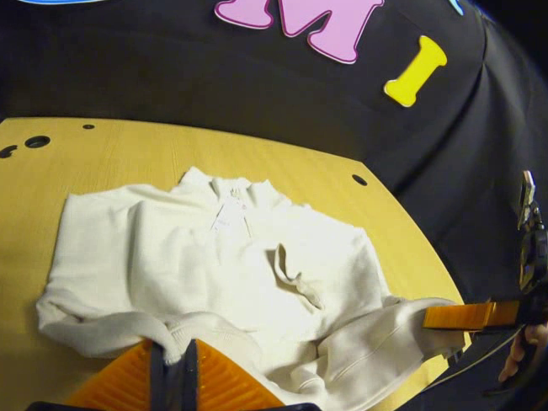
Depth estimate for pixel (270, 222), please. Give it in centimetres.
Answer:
About 45.4 cm.
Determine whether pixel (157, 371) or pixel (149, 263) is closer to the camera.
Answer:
Pixel (157, 371).
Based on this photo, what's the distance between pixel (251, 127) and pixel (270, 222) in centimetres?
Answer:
About 33.7 cm.
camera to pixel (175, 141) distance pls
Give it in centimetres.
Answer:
About 55.1 cm.
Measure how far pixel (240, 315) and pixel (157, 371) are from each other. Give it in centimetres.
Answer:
About 20.7 cm.
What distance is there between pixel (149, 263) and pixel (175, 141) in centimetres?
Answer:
About 37.3 cm.
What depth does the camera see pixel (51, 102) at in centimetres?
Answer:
About 39.2 cm.
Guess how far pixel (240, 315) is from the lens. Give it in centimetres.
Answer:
About 28.1 cm.
